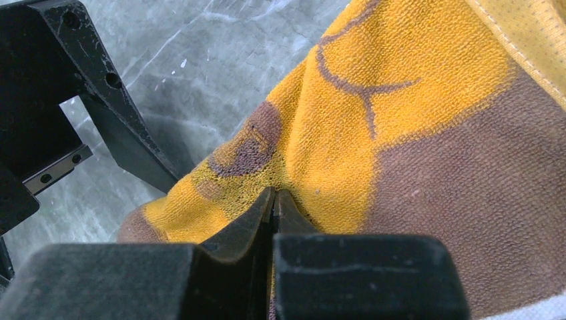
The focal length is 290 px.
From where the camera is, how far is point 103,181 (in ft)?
0.783

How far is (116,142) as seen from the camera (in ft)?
0.576

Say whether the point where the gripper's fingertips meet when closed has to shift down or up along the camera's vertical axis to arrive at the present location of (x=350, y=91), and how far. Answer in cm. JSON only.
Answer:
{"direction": "up", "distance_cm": 4.7}

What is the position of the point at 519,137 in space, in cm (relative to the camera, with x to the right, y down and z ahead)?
(8.1, -0.8, 10.0)

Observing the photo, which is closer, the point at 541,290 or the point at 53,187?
the point at 541,290

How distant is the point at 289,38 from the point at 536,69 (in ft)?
0.356

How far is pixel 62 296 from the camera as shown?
0.099ft

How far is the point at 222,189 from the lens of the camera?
0.492ft

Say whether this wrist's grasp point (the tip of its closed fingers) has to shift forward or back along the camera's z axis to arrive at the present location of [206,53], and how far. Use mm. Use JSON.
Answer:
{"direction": "forward", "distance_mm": 36}

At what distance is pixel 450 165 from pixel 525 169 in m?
0.023

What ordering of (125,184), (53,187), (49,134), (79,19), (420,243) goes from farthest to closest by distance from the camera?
(53,187)
(125,184)
(49,134)
(79,19)
(420,243)

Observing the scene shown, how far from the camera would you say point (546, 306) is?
9.8 cm

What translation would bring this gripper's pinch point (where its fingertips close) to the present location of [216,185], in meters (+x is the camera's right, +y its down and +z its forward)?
(-0.031, -0.005, 0.000)

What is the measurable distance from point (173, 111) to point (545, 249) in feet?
0.675

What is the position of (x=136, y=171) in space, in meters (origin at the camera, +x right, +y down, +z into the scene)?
(-0.098, 0.008, 0.185)

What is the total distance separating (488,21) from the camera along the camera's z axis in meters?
0.103

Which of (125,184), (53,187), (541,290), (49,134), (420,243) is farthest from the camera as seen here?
(53,187)

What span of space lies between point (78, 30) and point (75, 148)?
80 mm

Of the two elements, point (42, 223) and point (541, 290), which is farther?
point (42, 223)

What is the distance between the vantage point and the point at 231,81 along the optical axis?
0.175m

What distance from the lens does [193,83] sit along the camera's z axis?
19.0cm

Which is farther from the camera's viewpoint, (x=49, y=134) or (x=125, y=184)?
(x=125, y=184)

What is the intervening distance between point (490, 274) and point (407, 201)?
1.46 inches

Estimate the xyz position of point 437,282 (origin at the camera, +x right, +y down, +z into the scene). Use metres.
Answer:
(0.016, 0.013, 0.031)

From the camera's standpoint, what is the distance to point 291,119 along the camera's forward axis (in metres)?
0.138

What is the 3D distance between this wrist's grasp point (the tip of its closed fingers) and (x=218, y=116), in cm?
6.6

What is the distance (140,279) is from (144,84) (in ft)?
0.707
